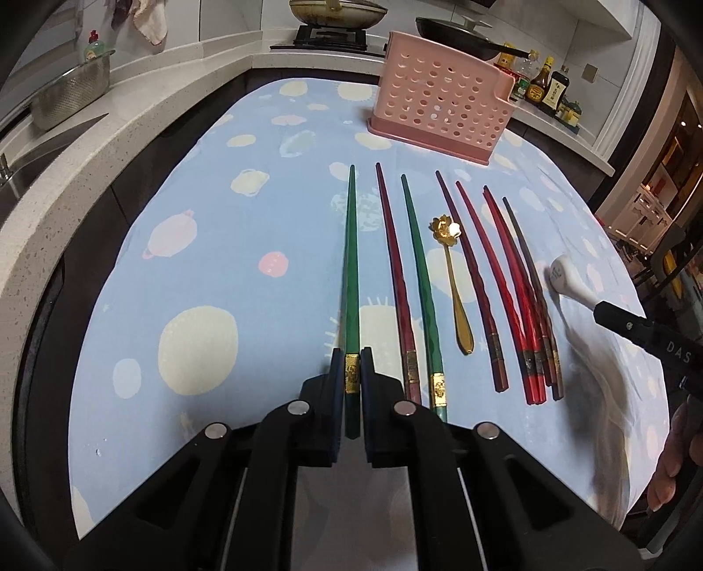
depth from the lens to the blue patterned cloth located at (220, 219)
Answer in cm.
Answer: 18.2 centimetres
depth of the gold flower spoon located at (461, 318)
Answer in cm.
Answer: 17.1 centimetres
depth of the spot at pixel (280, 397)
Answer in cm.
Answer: 12.6 centimetres
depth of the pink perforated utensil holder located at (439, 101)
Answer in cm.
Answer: 26.3 centimetres
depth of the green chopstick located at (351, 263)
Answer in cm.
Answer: 17.9 centimetres
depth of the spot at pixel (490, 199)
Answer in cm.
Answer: 27.0 centimetres
